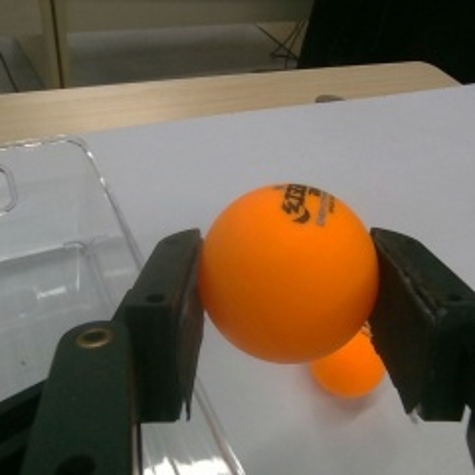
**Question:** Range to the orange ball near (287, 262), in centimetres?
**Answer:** 7.1 centimetres

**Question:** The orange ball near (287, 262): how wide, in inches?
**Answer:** 1.3 inches

